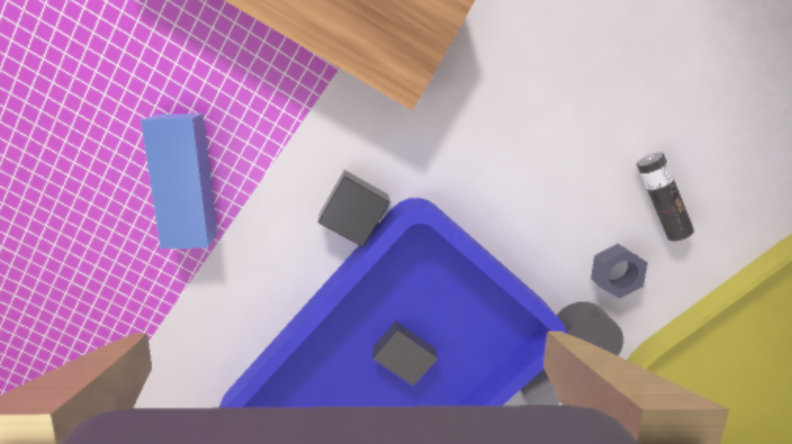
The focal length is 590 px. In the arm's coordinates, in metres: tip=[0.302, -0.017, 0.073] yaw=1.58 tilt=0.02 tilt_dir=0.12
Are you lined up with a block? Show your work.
Block: pixel (354, 208)
Spot straight below the gripper: (347, 195)
Gap right in the picture: about 0.004 m
Gap up in the picture: about -0.007 m
Picture right, in the arm's axes = (cos(yaw), sin(yaw)) = (cos(1.58), sin(1.58)) = (-0.009, 1.000)
Picture up, in the arm's axes = (-sin(yaw), cos(yaw)) = (-1.000, -0.009)
Move = gap right * picture right + gap up * picture up = 0.004 * (-0.009, 1.000) + (-0.007) * (-1.000, -0.009) = (0.007, 0.004) m
Target = tip + move = (0.302, -0.017) + (0.007, 0.004) = (0.309, -0.013) m
Length of the move = sqrt(0.007^2 + 0.004^2) = 0.008 m
Lined up (within 0.02 m)? 0.008 < 0.02, so yes
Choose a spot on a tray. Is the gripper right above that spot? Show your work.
Tray: pixel (423, 302)
Spot straight below the gripper: (347, 195)
Gap right in the picture: about 0.046 m
Gap up in the picture: about -0.068 m
Picture right, in the arm's axes = (cos(yaw), sin(yaw)) = (cos(1.58), sin(1.58)) = (-0.009, 1.000)
Picture up, in the arm's axes = (-sin(yaw), cos(yaw)) = (-1.000, -0.009)
Move = gap right * picture right + gap up * picture up = 0.046 * (-0.009, 1.000) + (-0.068) * (-1.000, -0.009) = (0.068, 0.047) m
Target = tip + move = (0.302, -0.017) + (0.068, 0.047) = (0.370, 0.030) m
Length of the move = sqrt(0.068^2 + 0.047^2) = 0.083 m
Lined up (within 0.02 m)? 0.083 >= 0.02, so no
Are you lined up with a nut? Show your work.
Nut: pixel (630, 277)
Spot straight below the gripper: (347, 195)
Gap right in the picture: about 0.166 m
Gap up in the picture: about -0.051 m
Picture right, in the arm's axes = (cos(yaw), sin(yaw)) = (cos(1.58), sin(1.58)) = (-0.009, 1.000)
Picture up, in the arm's axes = (-sin(yaw), cos(yaw)) = (-1.000, -0.009)
Move = gap right * picture right + gap up * picture up = 0.166 * (-0.009, 1.000) + (-0.051) * (-1.000, -0.009) = (0.050, 0.166) m
Target = tip + move = (0.302, -0.017) + (0.050, 0.166) = (0.352, 0.149) m
Length of the move = sqrt(0.050^2 + 0.166^2) = 0.173 m
Lined up (within 0.02 m)? 0.173 >= 0.02, so no
